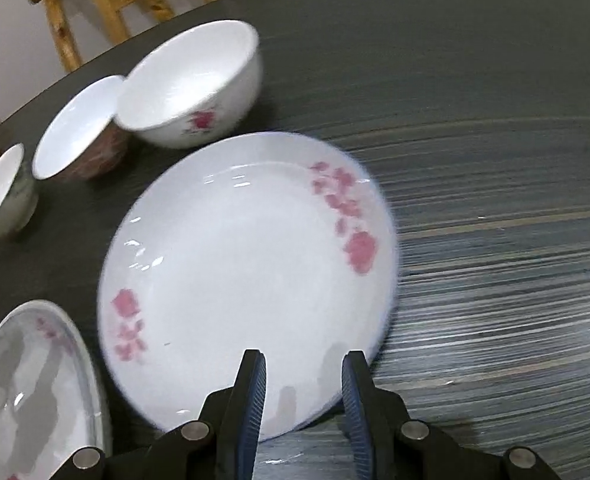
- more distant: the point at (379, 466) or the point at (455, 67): The point at (455, 67).
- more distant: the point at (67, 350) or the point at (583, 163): The point at (67, 350).
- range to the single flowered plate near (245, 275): 20 cm.
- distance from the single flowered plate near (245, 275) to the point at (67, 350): 13 cm.
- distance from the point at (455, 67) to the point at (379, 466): 26 cm.
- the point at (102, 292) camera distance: 19 cm.
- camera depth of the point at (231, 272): 20 cm.
